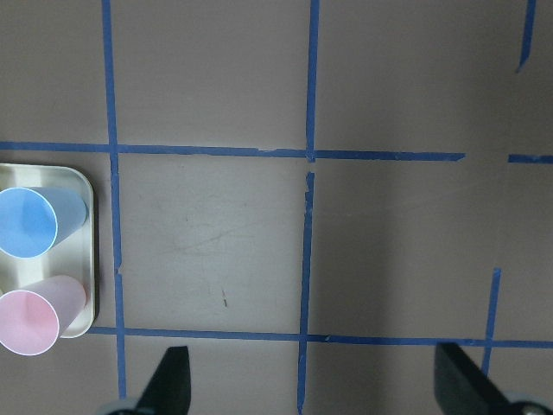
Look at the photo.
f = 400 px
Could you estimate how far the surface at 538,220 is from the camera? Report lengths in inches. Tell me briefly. Looks like 19.4 in.
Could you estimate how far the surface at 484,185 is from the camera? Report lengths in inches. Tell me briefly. Looks like 19.2 in.
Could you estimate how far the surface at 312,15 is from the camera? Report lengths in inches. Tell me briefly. Looks like 18.0 in.
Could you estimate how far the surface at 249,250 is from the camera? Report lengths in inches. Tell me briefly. Looks like 19.9 in.
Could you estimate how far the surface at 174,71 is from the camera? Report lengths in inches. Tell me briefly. Looks like 18.5 in.
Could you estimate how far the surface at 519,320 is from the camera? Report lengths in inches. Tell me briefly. Looks like 20.3 in.
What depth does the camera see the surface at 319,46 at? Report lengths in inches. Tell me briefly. Roughly 18.2 in.
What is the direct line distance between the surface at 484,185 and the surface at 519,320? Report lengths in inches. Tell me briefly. Close to 7.3 in.
